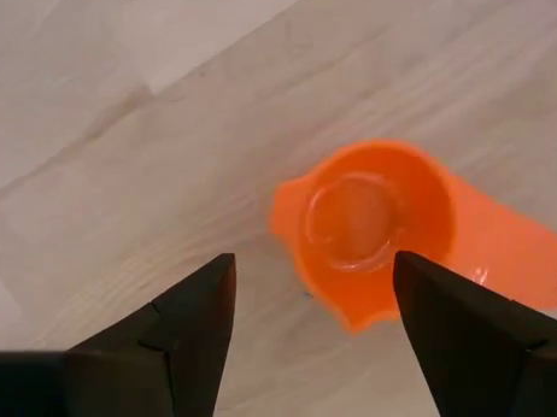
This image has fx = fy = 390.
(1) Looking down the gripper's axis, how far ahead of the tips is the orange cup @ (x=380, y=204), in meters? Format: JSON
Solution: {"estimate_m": 0.052}
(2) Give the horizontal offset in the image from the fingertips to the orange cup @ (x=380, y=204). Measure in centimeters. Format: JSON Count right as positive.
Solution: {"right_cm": 3.1}
